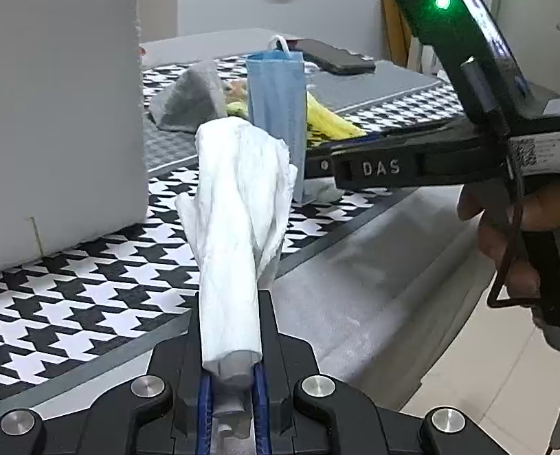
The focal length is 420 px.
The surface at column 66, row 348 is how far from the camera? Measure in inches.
7.1 in
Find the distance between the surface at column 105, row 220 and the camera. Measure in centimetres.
23.0 cm
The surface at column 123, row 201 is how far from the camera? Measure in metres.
0.231 m
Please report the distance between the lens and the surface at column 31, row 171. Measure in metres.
0.184 m
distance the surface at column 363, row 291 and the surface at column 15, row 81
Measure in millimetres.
210 mm
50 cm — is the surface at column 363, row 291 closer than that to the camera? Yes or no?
yes
